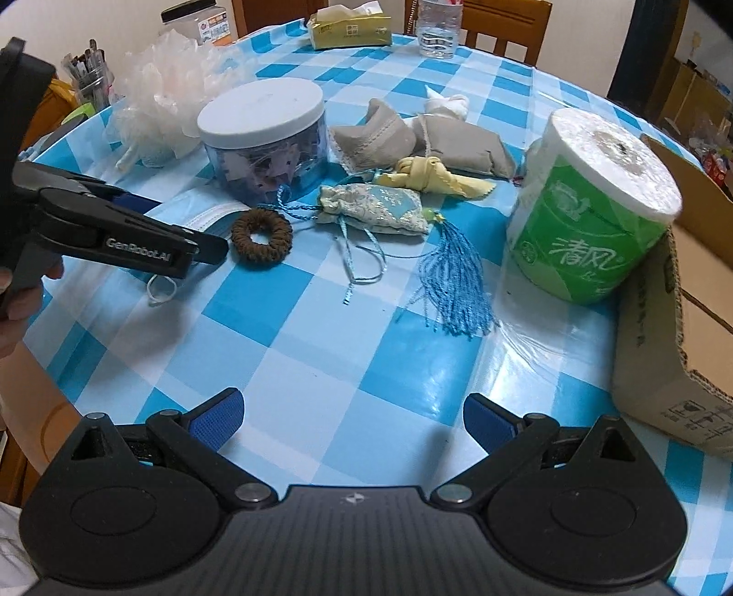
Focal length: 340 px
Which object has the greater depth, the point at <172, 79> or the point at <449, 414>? The point at <172, 79>.
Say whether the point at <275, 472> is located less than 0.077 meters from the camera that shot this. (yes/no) No.
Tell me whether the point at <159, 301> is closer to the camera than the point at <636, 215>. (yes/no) No.
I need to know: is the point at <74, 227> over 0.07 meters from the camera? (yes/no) Yes.
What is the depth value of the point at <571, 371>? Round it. 0.17 meters.
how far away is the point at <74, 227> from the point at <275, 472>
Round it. 0.15 meters.
